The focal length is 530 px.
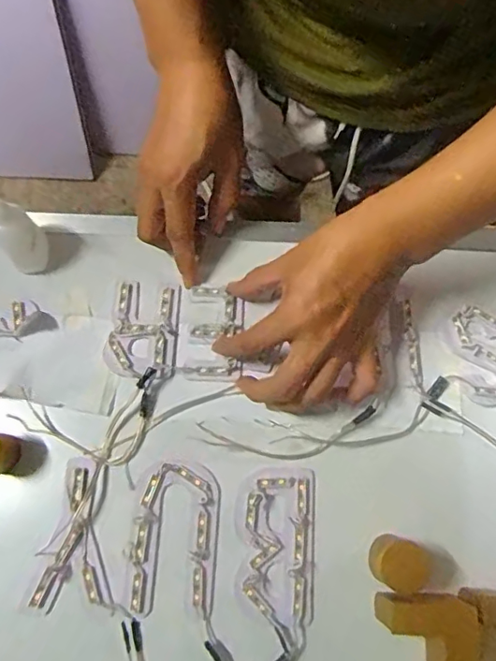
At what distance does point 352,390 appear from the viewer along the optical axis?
0.401 m

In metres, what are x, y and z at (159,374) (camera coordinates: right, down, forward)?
(-0.070, 0.035, 0.423)

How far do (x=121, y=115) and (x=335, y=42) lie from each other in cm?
99.6

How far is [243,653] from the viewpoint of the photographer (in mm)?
369

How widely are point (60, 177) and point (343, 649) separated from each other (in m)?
1.210

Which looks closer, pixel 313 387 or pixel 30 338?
pixel 313 387

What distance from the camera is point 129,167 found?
1334 millimetres

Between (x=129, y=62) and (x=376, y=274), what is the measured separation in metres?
1.099

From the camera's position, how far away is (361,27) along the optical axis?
393 millimetres

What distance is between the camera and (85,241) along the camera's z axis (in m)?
0.472

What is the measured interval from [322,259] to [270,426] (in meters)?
0.138

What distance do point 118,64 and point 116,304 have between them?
982 mm

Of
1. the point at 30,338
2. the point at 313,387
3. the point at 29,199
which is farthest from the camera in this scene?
the point at 29,199

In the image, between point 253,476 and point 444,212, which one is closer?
point 444,212

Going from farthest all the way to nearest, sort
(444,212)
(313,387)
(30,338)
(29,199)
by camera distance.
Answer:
(29,199)
(30,338)
(313,387)
(444,212)

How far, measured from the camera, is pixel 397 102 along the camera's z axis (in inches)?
16.76

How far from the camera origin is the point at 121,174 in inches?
52.14

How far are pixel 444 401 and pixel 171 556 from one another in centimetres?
24.2

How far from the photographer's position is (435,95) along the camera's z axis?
41.0cm

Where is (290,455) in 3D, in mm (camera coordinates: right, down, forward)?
(33, 96, 409)

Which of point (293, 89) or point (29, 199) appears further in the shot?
point (29, 199)

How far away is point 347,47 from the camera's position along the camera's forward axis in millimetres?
407

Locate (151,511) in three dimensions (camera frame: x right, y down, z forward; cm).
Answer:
(-7.2, 13.4, 39.5)
